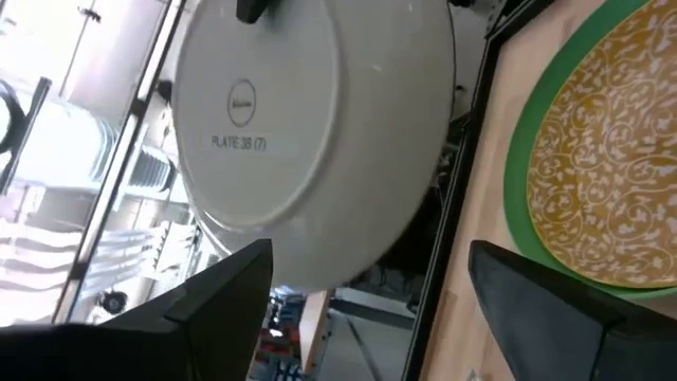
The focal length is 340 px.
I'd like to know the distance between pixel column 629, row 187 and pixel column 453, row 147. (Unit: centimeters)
33.3 cm
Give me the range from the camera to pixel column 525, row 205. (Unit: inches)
13.7 in
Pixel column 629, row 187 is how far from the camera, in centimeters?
25.1 cm
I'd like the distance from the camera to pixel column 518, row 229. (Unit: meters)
0.345 m
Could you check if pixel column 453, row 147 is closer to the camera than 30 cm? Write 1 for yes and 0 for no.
0
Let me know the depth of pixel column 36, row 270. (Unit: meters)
2.494 m
